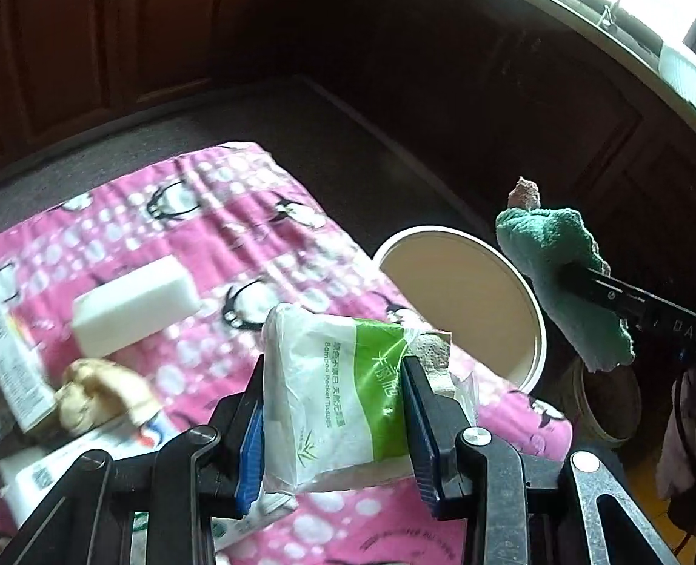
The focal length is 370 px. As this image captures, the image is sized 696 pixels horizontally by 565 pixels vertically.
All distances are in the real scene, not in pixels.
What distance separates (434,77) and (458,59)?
0.116m

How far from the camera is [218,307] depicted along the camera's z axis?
27.6cm

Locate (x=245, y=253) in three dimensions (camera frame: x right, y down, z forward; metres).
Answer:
(-0.087, -0.025, 0.309)

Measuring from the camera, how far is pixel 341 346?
0.360 feet

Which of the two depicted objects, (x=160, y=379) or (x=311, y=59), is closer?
(x=160, y=379)

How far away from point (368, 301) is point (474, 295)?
327mm

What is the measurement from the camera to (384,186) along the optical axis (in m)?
1.245

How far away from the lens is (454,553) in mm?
171

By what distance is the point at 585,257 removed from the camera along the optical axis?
201 millimetres

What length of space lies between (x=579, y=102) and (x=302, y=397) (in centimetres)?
105.1

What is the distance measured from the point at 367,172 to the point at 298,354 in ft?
4.038

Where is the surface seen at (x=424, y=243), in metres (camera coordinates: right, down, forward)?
(0.110, -0.056, 0.526)

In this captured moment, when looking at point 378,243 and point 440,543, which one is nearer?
point 440,543

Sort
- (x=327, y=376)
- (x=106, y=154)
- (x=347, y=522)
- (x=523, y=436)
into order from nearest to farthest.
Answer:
(x=327, y=376), (x=347, y=522), (x=523, y=436), (x=106, y=154)

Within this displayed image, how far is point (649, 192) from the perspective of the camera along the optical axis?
726 mm

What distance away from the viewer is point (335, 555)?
0.599 feet

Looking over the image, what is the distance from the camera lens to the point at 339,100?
56.05 inches

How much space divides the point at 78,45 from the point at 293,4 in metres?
0.797

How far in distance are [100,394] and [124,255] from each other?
0.141m

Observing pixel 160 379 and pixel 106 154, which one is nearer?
pixel 160 379

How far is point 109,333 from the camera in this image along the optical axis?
0.659 ft

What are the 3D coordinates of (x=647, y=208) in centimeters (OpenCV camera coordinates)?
(80.2, -19.4, 74.8)

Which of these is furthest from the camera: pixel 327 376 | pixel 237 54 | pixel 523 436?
pixel 237 54
